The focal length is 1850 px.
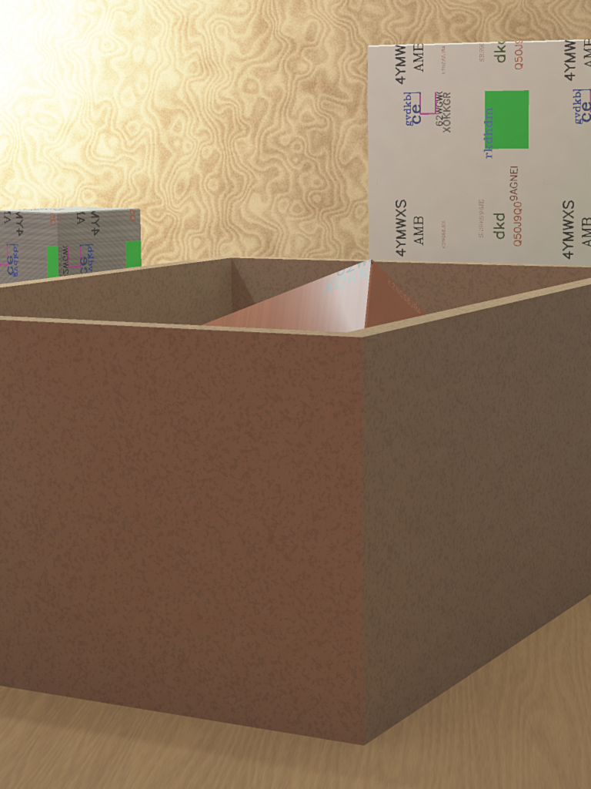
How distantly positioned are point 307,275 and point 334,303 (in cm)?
27.7

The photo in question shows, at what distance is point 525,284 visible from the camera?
111.9 centimetres

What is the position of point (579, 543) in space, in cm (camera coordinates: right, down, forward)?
(15.2, 8.0, 98.9)

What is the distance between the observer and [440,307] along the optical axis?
114.8 cm

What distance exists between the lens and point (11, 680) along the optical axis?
85.2cm

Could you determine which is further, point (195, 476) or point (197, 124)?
point (197, 124)

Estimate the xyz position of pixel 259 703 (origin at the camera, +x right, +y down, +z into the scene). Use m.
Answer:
(-0.015, 0.132, 0.789)

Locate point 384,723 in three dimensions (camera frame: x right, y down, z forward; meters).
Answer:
(0.038, 0.139, 0.783)

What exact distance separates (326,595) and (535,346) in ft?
0.69

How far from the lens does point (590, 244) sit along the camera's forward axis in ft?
3.94

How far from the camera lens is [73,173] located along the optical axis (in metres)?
1.67

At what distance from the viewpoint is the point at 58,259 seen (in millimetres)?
1172

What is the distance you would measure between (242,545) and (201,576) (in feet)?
0.09

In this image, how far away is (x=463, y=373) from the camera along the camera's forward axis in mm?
837

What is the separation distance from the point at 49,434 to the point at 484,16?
91.2 centimetres

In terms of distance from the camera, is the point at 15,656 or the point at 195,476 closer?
the point at 195,476

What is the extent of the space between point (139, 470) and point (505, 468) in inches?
7.47

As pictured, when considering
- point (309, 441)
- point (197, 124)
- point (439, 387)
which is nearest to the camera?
point (309, 441)

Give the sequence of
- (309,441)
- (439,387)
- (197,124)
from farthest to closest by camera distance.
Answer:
(197,124), (439,387), (309,441)

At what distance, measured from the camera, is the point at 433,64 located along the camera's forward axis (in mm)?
1224

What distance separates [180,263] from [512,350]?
0.33m

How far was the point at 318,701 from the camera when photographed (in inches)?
30.50
